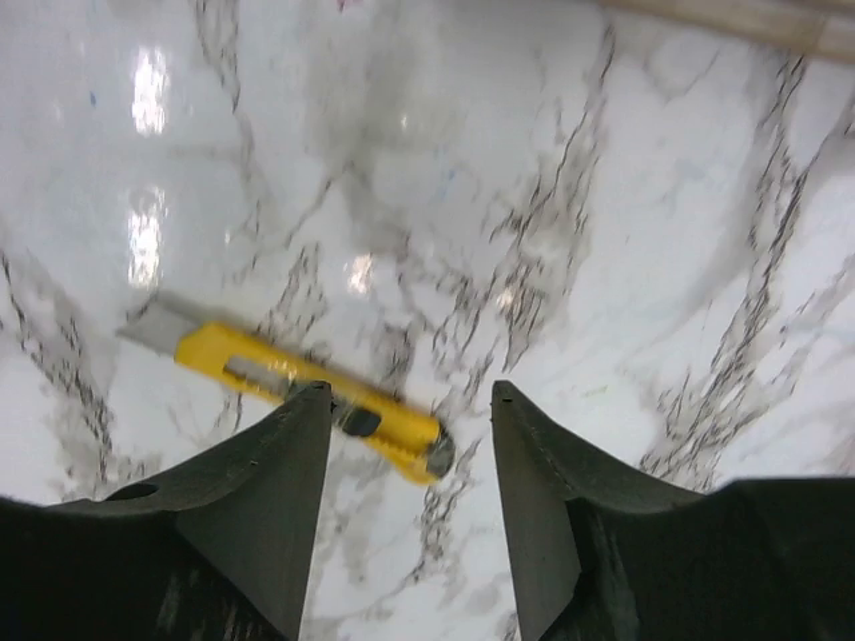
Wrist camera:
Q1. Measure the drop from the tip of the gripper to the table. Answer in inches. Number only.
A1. 2.6

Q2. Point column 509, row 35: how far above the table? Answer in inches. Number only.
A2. 0.0

